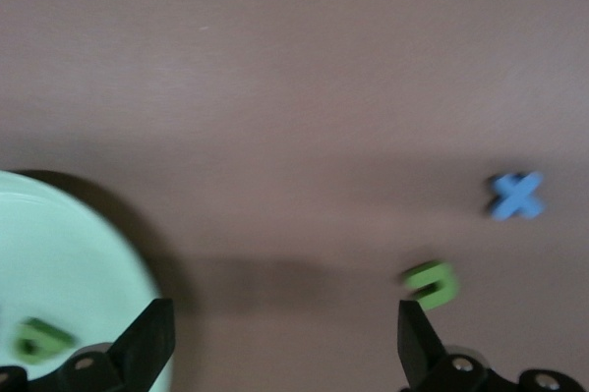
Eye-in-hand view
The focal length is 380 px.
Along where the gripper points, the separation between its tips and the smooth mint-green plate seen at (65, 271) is six centimetres.
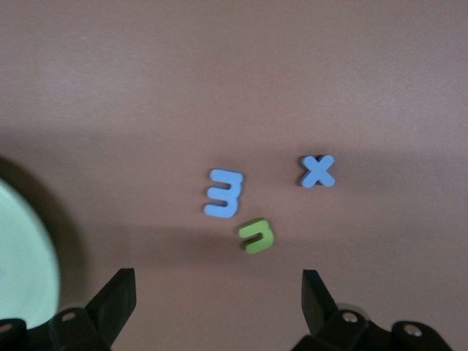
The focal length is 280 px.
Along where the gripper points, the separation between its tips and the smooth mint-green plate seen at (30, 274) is six centimetres.
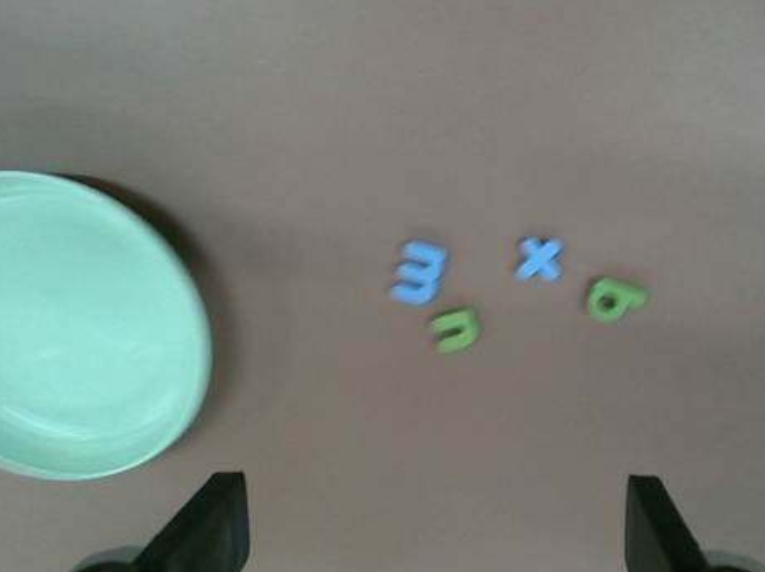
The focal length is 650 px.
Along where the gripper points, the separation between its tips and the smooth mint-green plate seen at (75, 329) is twenty-four centimetres.
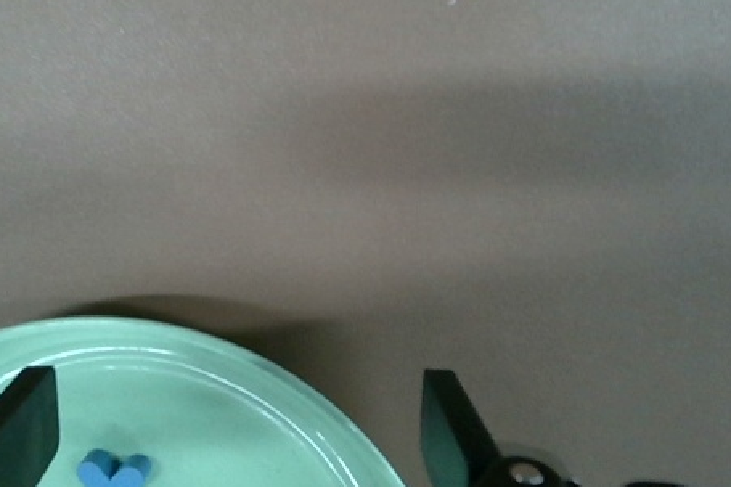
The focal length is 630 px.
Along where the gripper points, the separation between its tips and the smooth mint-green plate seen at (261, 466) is three centimetres.
